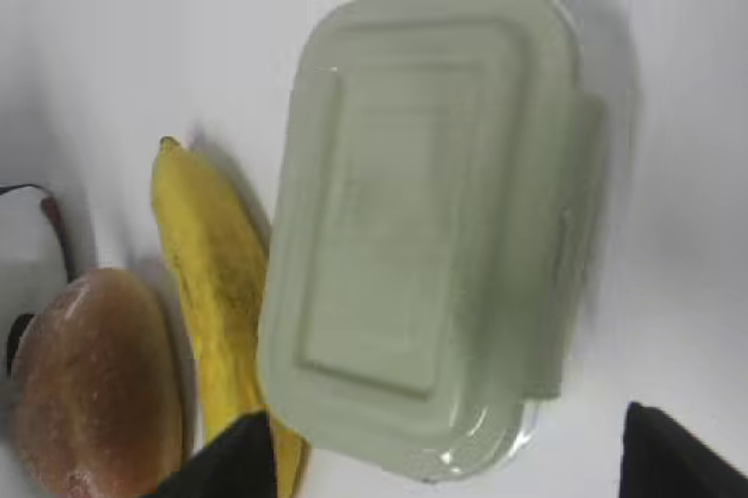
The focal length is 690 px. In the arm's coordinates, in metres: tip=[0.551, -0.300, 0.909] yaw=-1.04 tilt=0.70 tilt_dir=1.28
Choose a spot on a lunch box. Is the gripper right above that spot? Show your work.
Lunch box: at (420, 225)
Spot straight below the gripper: (618, 407)
Gap right in the image ≈ -0.041 m
Gap up in the image ≈ 0.054 m
Image right, in the arm's axes = (cos(yaw), sin(yaw)) = (cos(-1.04), sin(-1.04)) = (0.506, -0.862)
Image up, in the arm's axes = (-sin(yaw), cos(yaw)) = (0.862, 0.506)
Move = gap right × image right + gap up × image up = -0.041 × (0.506, -0.862) + 0.054 × (0.862, 0.506) = (0.026, 0.063) m
New position = tip + move = (0.551, -0.300) + (0.026, 0.063) = (0.577, -0.237) m
Length of the move = √(0.026² + 0.063²) = 0.068 m
Lined up (within 0.02 m)? 0.068 ≥ 0.02, so no
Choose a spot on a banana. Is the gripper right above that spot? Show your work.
Banana: at (218, 281)
Spot straight below the gripper: (618, 407)
Gap right in the image ≈ -0.151 m
Gap up in the image ≈ 0.048 m
Image right, in the arm's axes = (cos(yaw), sin(yaw)) = (cos(-1.04), sin(-1.04)) = (0.506, -0.862)
Image up, in the arm's axes = (-sin(yaw), cos(yaw)) = (0.862, 0.506)
Move = gap right × image right + gap up × image up = -0.151 × (0.506, -0.862) + 0.048 × (0.862, 0.506) = (-0.035, 0.154) m
New position = tip + move = (0.551, -0.300) + (-0.035, 0.154) = (0.516, -0.146) m
Length of the move = √((-0.035)² + 0.154²) = 0.158 m
Lined up (within 0.02 m)? 0.158 ≥ 0.02, so no
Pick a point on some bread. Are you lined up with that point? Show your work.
Bread: at (98, 386)
Spot straight below the gripper: (618, 407)
Gap right in the image ≈ -0.205 m
Gap up in the image ≈ 0.006 m
Image right, in the arm's axes = (cos(yaw), sin(yaw)) = (cos(-1.04), sin(-1.04)) = (0.506, -0.862)
Image up, in the arm's axes = (-sin(yaw), cos(yaw)) = (0.862, 0.506)
Move = gap right × image right + gap up × image up = -0.205 × (0.506, -0.862) + 0.006 × (0.862, 0.506) = (-0.099, 0.180) m
New position = tip + move = (0.551, -0.300) + (-0.099, 0.180) = (0.452, -0.120) m
Length of the move = √((-0.099)² + 0.180²) = 0.205 m
Lined up (within 0.02 m)? 0.205 ≥ 0.02, so no
